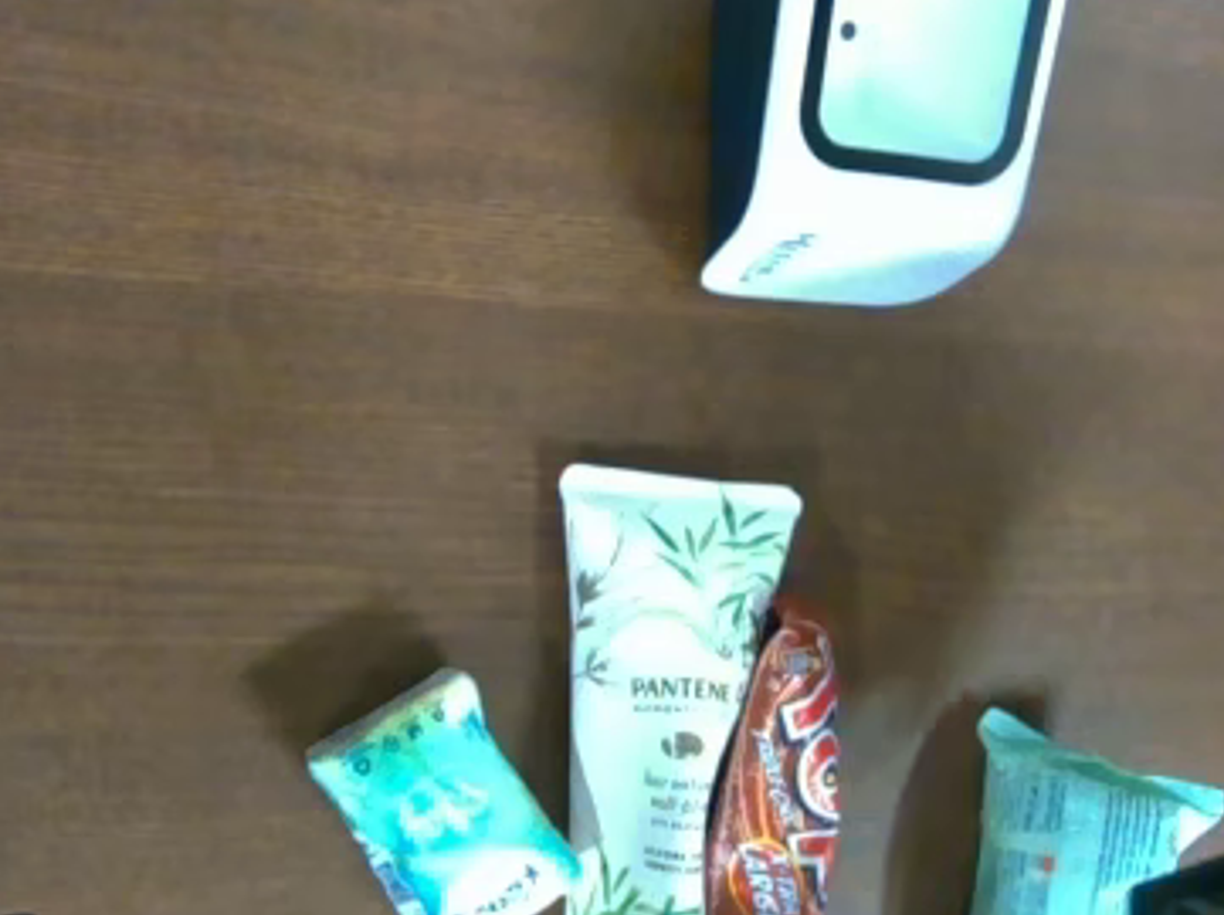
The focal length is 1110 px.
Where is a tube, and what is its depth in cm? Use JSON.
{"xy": [673, 540], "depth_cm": 34.0}
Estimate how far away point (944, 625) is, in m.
0.401
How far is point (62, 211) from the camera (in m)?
0.309
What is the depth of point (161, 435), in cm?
31.8
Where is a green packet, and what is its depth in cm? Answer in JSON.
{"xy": [462, 845], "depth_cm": 31.0}
